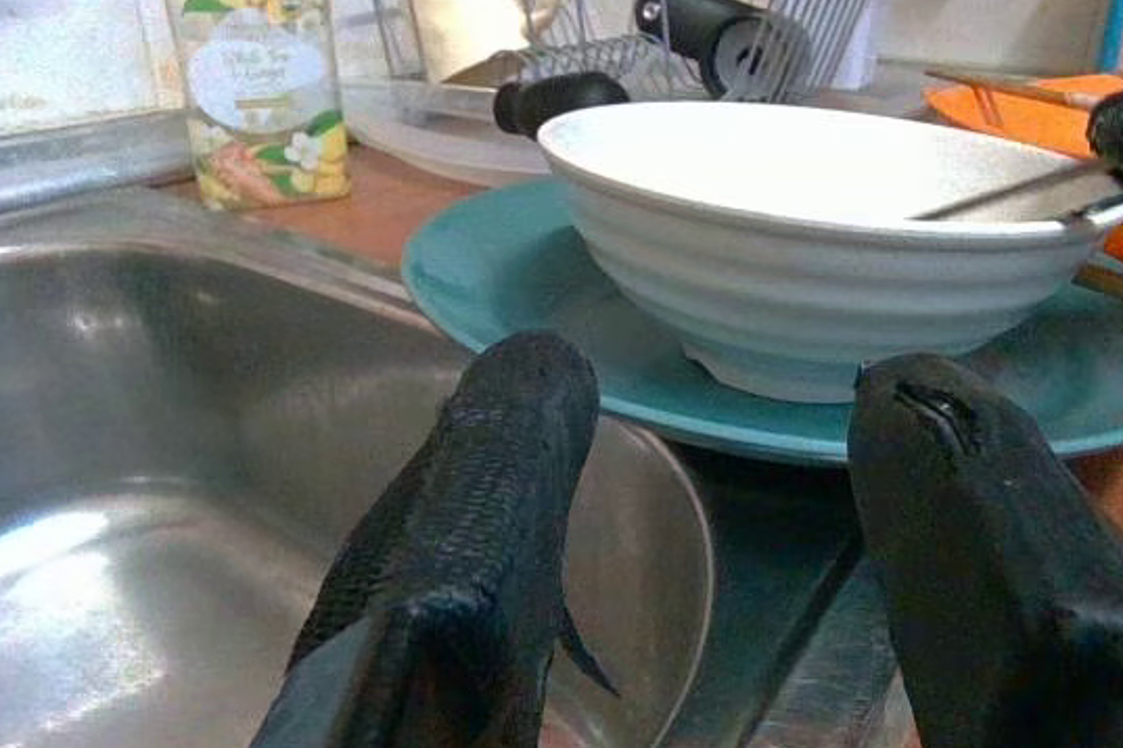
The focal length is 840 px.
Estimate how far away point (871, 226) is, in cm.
16.4
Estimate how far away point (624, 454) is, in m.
0.23
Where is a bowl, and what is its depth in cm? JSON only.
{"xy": [753, 224], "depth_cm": 17.2}
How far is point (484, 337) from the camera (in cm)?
20.1
